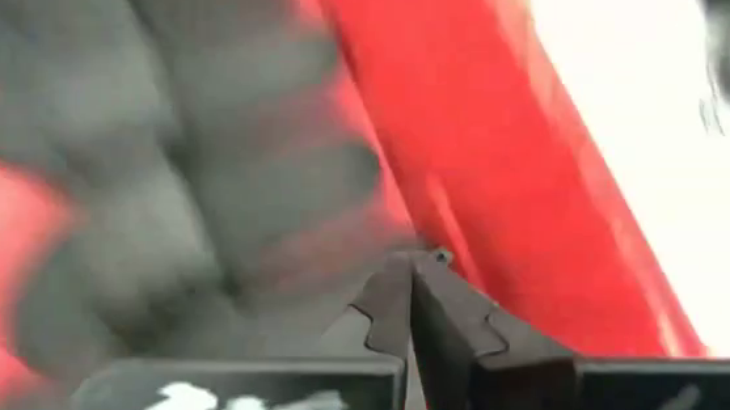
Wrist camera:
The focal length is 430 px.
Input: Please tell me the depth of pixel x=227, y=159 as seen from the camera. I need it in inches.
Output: It's about 11.4 inches away.
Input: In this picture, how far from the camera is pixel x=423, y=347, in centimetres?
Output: 8.5 centimetres, roughly.
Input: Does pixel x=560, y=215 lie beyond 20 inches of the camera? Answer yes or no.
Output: no
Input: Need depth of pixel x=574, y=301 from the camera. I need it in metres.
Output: It's about 0.207 metres away.
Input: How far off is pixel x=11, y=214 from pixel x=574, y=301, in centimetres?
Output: About 35.1 centimetres, straight-line.
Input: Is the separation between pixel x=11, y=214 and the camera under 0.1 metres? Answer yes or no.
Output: no
